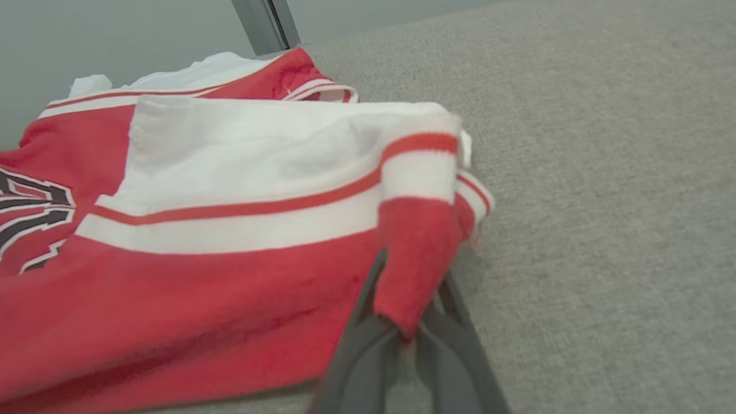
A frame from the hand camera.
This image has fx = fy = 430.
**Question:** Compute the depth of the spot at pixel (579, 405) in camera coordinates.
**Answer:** 0.099 m

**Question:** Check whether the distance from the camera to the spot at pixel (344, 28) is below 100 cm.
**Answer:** yes

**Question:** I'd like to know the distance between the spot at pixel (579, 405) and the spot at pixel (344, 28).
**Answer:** 0.577 m

